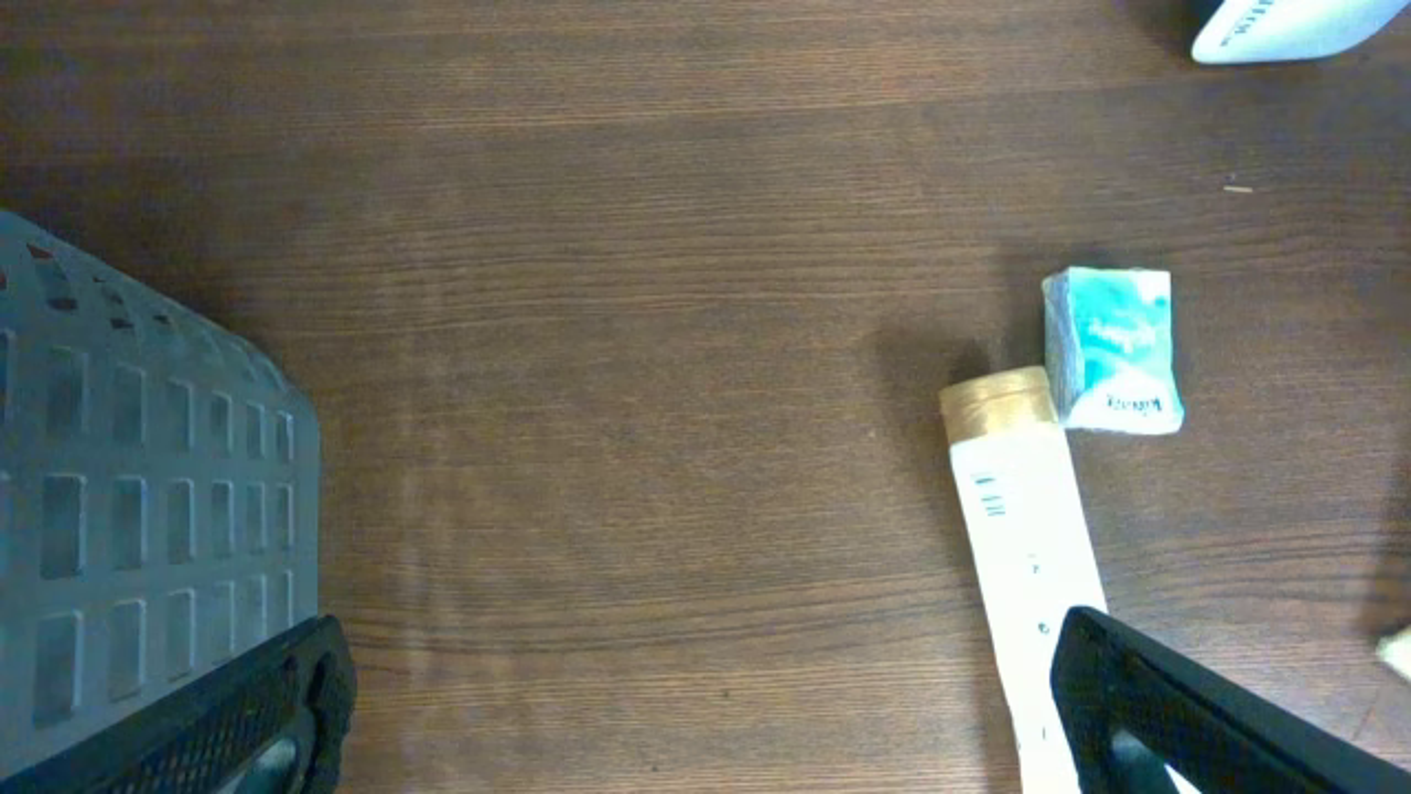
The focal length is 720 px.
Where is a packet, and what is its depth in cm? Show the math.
Location: (1114, 349)
Endpoints: (1109, 270), (1116, 431)
Span in the image = sqrt((1116 - 1109)^2 + (431 - 270)^2) = 161 px
Actual span ≈ 7.5 cm
Depth = focal length * actual span / span in the image = 720 * 7.5 / 161 = 33.5 cm
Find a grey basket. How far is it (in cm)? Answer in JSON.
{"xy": [111, 530], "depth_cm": 19.8}
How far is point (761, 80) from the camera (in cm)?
38.5
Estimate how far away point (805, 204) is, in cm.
37.3
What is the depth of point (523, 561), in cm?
34.8
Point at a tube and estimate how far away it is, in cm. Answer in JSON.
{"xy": [1026, 576], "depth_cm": 30.3}
